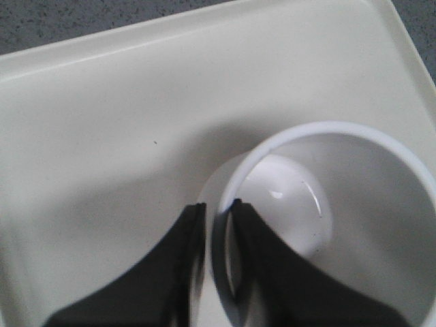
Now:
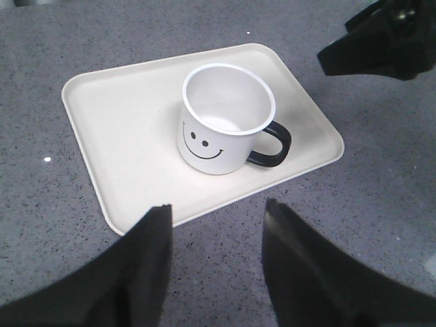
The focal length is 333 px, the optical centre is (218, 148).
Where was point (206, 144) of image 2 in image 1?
out of view
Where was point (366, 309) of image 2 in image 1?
on the gripper
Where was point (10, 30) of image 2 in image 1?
out of view
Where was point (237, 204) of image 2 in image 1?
out of view
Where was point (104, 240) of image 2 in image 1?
out of view
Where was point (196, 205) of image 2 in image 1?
out of view
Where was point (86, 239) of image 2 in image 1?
out of view
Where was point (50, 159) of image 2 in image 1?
out of view
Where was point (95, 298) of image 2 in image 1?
on the gripper
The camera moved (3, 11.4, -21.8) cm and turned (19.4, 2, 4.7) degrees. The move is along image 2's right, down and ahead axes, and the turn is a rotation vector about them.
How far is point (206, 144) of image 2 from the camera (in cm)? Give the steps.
Same point in image 1: out of view, so can't triangulate
Estimated depth ≈ 32.1 cm
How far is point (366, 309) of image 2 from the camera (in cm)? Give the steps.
Same point in image 1: it moves with the camera, so can't triangulate
Estimated depth ≈ 6.1 cm
